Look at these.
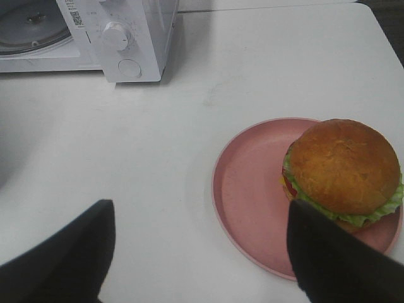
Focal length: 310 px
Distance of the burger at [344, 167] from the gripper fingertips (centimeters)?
Around 21.7 cm to the burger at [344, 167].
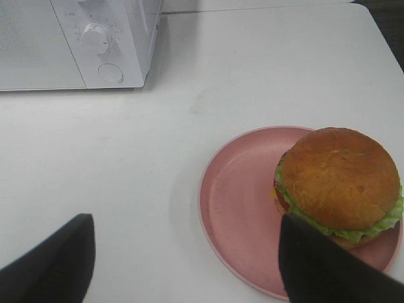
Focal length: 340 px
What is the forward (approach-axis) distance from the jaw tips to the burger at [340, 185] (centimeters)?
About 15.8 cm, forward only.
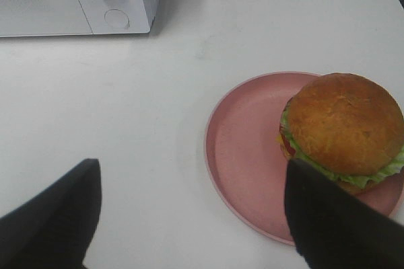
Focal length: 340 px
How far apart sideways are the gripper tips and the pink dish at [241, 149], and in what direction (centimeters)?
5.9 cm to the right, approximately.
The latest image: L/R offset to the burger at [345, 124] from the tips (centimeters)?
Should be 13.5 cm to the right.
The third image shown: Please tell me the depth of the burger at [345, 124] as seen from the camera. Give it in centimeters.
Roughly 29.3 cm from the viewpoint.
